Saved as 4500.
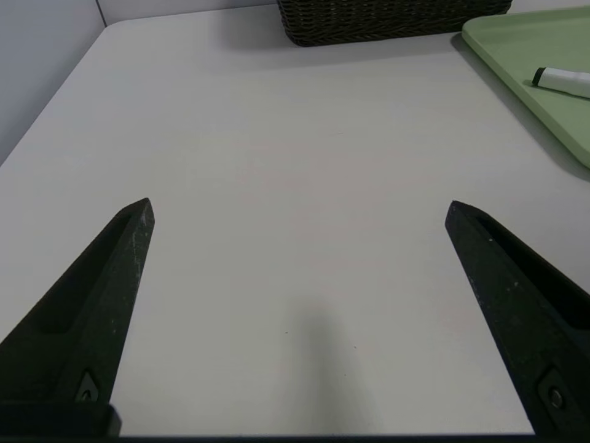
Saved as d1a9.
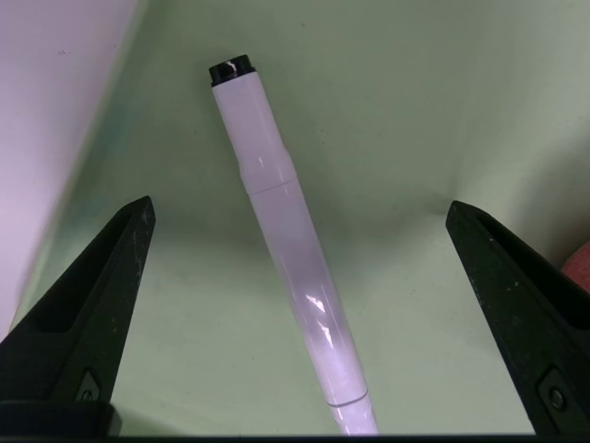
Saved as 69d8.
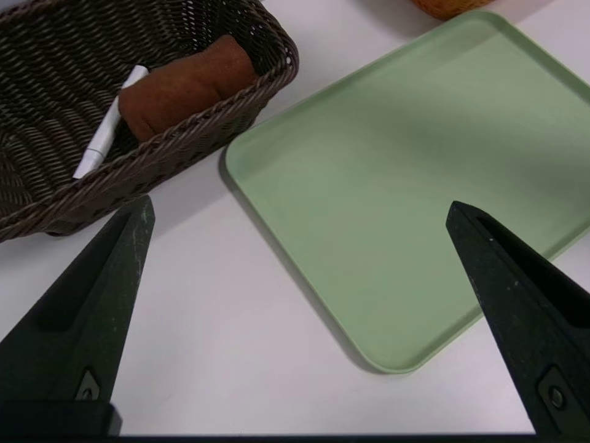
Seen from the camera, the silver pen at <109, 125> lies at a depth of 37 cm.
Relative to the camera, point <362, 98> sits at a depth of 44 cm.
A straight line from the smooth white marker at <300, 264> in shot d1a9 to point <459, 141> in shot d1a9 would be 6 cm long.
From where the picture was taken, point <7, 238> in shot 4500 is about 25 cm away.
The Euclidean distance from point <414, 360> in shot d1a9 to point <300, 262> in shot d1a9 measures 6 cm.
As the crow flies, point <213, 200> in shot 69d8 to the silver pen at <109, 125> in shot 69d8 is 12 cm.
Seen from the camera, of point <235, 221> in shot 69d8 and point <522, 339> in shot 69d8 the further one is point <235, 221> in shot 69d8.
